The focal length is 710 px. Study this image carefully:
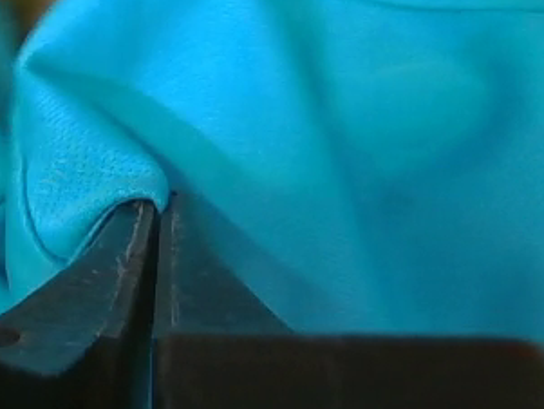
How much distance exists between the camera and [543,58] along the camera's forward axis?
0.17m

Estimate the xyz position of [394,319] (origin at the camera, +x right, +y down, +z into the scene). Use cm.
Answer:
(2.8, 2.6, 17.5)

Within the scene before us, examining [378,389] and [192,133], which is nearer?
[378,389]

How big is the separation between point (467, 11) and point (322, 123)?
0.04 metres

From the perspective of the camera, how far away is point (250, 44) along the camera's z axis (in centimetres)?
15.2

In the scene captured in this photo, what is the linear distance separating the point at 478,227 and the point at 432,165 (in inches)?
0.69

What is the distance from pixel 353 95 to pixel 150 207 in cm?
6.2

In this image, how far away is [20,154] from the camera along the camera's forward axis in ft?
0.45

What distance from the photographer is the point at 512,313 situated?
0.576ft

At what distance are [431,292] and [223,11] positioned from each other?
3.22 inches

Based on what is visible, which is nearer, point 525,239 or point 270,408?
point 270,408

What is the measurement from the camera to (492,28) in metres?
0.17

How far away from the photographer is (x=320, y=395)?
3.4 cm

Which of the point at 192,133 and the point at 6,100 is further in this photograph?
the point at 6,100

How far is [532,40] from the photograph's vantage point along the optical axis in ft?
0.55

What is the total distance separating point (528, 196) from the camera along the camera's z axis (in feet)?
0.56

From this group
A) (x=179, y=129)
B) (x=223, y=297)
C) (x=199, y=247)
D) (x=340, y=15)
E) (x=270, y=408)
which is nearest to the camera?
(x=270, y=408)

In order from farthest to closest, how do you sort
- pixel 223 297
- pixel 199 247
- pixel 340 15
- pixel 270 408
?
pixel 340 15 > pixel 199 247 > pixel 223 297 > pixel 270 408

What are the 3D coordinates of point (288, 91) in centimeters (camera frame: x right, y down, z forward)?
(0.3, -2.5, 15.4)

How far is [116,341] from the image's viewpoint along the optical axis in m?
0.07

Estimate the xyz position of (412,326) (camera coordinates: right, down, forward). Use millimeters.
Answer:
(32, 28, 176)

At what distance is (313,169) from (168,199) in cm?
3.6

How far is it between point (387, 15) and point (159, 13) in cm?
5.6
